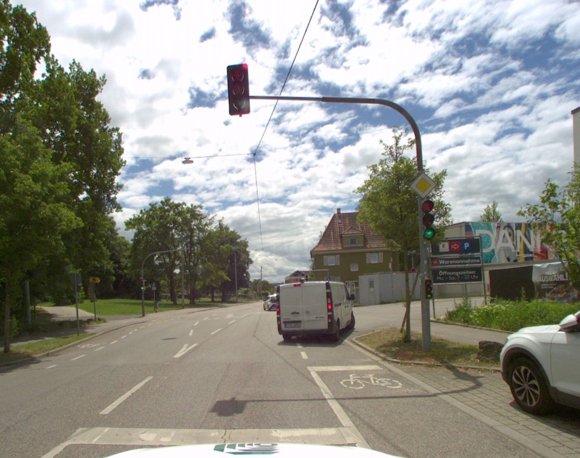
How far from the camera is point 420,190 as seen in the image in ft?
30.0

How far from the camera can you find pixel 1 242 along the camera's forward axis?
985cm

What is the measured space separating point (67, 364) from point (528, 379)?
9618mm

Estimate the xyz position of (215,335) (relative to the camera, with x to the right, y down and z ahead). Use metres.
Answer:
(-2.88, 4.02, 14.39)

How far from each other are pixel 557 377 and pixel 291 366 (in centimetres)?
480

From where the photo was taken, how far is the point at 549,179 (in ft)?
38.2

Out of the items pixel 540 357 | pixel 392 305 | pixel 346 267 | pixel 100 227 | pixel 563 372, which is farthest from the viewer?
pixel 346 267

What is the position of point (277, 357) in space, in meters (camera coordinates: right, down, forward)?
(-0.33, 3.08, 9.20)

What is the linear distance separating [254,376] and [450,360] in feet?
12.6

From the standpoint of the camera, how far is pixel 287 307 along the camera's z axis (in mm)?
12329

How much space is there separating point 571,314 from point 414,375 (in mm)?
3173

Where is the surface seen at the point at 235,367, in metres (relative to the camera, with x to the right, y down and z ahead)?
(-1.21, 2.98, 8.16)

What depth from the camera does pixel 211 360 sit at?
882 centimetres

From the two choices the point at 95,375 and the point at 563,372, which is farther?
the point at 95,375

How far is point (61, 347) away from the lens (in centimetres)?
1251

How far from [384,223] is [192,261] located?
5171 cm

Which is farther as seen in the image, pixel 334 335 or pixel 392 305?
pixel 392 305

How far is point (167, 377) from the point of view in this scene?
6.85 metres

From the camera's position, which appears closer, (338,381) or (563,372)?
(563,372)

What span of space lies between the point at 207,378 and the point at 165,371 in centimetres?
112

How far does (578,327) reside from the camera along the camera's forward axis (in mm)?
4283

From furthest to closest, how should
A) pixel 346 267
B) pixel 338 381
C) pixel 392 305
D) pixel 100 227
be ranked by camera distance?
pixel 346 267 > pixel 392 305 > pixel 100 227 > pixel 338 381

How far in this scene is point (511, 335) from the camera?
5262 mm
